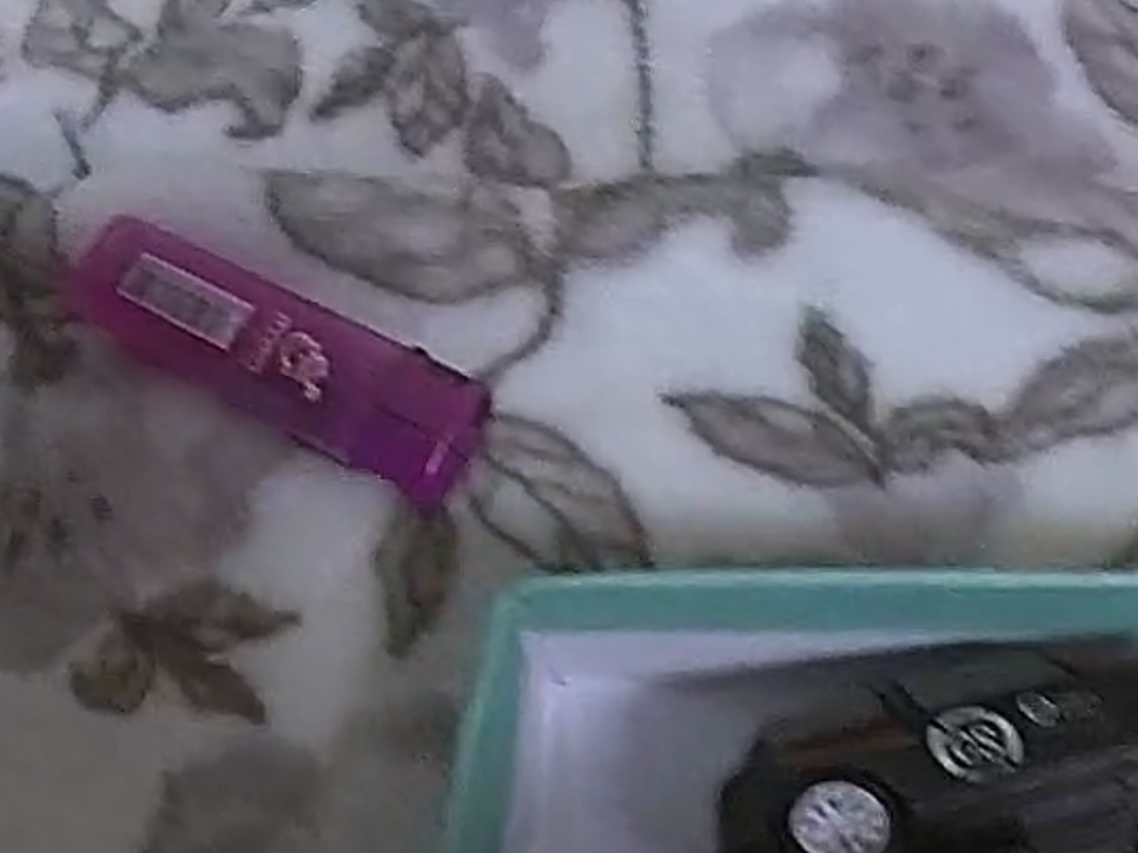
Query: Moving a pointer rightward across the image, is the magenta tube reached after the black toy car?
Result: no
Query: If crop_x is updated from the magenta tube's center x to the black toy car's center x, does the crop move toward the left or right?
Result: right
